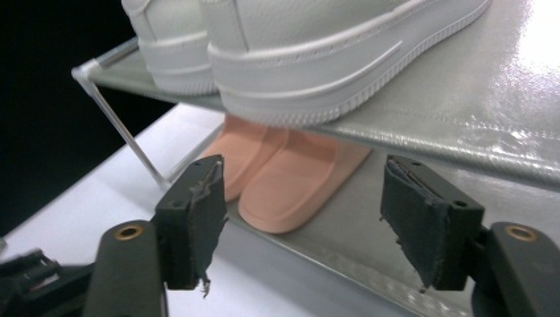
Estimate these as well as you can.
### Given the spot at pixel (110, 83) and the spot at pixel (235, 24), return the one closer to the camera.
Options: the spot at pixel (235, 24) | the spot at pixel (110, 83)
the spot at pixel (235, 24)

### What distance is the spot at pixel (465, 124) from the camera at?
Options: 20.0 cm | 31.7 cm | 7.9 cm | 12.6 cm
12.6 cm

### Give the depth of the spot at pixel (106, 132) relative to the camera.
Options: 114.7 cm | 67.3 cm
114.7 cm

### Which sits in front relative to the camera, the spot at pixel (58, 23) or the spot at pixel (418, 145)?
Options: the spot at pixel (418, 145) | the spot at pixel (58, 23)
the spot at pixel (418, 145)

### how far away is the spot at pixel (106, 132) from the spot at pixel (465, 124)
Options: 80.2 cm | 128.6 cm
128.6 cm

### Roughly how far is the spot at pixel (418, 145) from the spot at pixel (235, 24) in the actual scene?
Options: 17.8 cm | 33.3 cm | 9.5 cm | 62.4 cm
9.5 cm

### Estimate the camera's range to the spot at pixel (58, 250).
Options: 39.0 cm | 85.1 cm
39.0 cm

